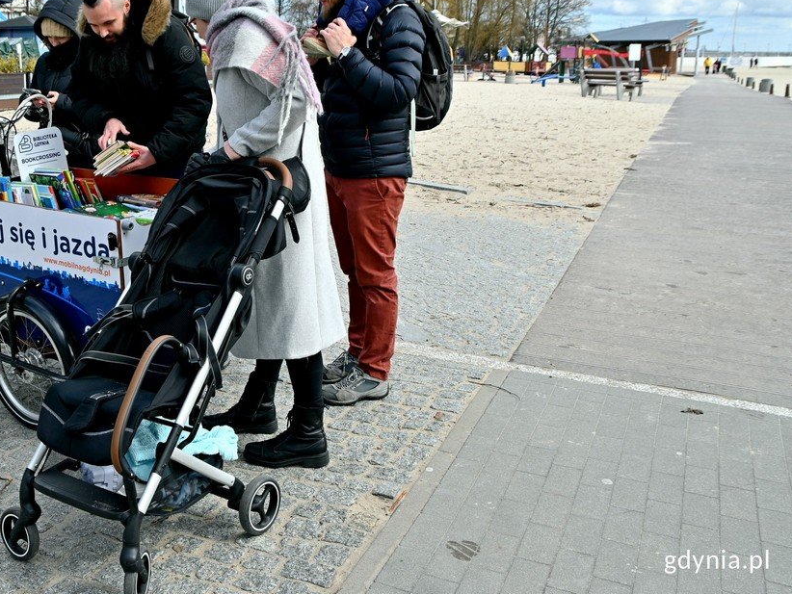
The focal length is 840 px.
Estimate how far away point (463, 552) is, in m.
2.91
